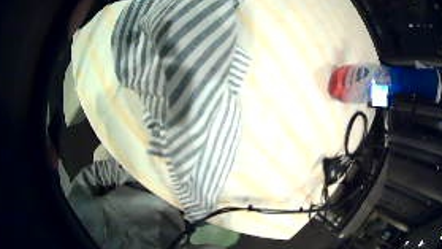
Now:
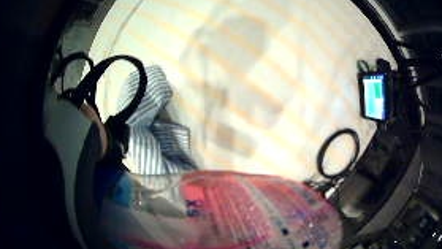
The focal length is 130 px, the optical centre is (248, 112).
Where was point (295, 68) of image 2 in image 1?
[342, 52]
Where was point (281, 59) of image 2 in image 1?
[335, 41]
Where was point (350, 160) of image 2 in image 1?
[359, 142]
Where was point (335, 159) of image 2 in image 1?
[353, 137]
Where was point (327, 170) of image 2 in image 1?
[348, 146]
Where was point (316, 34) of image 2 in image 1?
[351, 37]
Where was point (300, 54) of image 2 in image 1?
[344, 44]
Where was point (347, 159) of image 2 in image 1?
[358, 140]
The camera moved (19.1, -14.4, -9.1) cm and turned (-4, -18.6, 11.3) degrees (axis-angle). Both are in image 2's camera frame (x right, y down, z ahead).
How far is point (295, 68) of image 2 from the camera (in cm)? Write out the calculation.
Same point in image 1: (342, 52)
Lens distortion: too large to triangulate
Depth by eye ≈ 25.9 cm
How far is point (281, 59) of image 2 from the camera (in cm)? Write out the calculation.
Same point in image 1: (335, 41)
Lens distortion: too large to triangulate
Depth by eye ≈ 25.7 cm
